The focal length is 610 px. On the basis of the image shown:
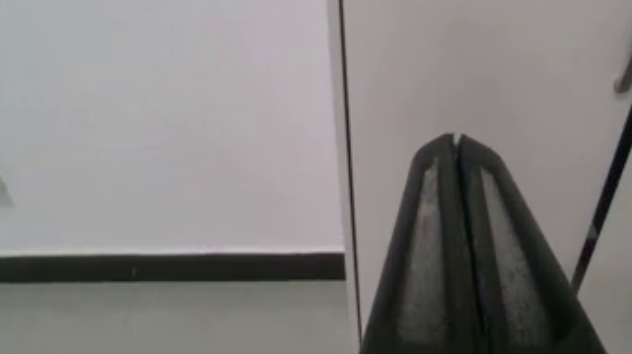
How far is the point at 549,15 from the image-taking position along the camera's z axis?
0.411m

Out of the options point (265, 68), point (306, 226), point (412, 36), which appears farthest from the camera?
point (306, 226)

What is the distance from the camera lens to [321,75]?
2.552 feet

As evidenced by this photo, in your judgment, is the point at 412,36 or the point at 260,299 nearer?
the point at 412,36

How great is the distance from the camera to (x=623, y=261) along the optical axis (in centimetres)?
59.8

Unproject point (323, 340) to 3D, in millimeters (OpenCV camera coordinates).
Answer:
(13, 259, 977)

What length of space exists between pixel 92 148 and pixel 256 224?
0.257 metres

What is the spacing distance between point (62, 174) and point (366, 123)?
0.598m

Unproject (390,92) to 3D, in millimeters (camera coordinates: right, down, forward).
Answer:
(57, -64, 460)

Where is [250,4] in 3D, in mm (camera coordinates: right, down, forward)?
(-72, -197, 719)

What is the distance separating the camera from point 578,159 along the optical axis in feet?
1.659

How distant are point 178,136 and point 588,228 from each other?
548 millimetres

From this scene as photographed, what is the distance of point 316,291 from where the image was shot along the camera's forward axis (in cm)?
103.6

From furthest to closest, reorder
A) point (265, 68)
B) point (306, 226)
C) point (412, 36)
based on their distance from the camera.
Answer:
point (306, 226) → point (265, 68) → point (412, 36)

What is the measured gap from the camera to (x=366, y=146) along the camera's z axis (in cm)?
49.7

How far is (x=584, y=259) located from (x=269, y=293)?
56.8 cm

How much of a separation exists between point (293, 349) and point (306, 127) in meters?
0.362

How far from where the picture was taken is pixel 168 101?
0.825 metres

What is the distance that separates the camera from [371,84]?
0.454 meters

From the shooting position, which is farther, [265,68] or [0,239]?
[0,239]

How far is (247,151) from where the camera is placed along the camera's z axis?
875 mm

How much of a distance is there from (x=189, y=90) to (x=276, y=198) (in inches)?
8.52

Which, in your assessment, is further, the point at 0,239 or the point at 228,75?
the point at 0,239
